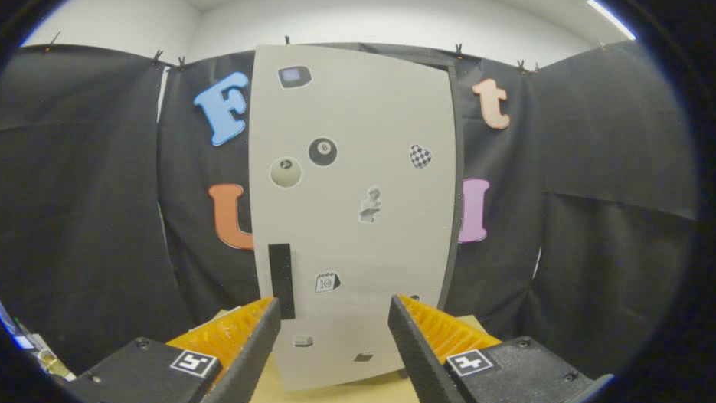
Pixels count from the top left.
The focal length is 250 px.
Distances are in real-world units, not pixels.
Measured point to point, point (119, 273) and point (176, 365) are 98.5 cm apart.
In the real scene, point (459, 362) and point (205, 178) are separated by 103.2 cm, point to point.
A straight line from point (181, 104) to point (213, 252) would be 76.1 cm long.
